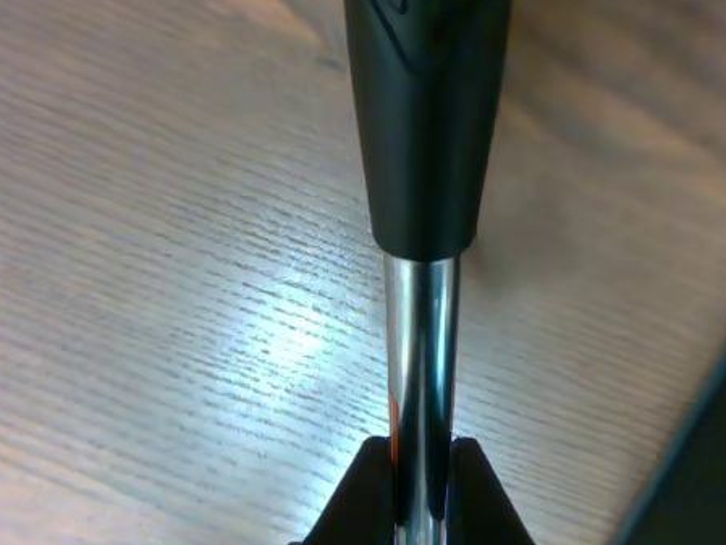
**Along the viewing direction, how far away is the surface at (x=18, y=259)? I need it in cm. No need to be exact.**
19 cm

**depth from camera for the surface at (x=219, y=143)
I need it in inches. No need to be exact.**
7 in

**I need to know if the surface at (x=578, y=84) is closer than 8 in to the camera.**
Yep

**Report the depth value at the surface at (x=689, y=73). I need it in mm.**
147 mm

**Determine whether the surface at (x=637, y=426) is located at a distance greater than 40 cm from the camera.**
Nope

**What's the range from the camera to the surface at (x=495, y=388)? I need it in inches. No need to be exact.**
7 in

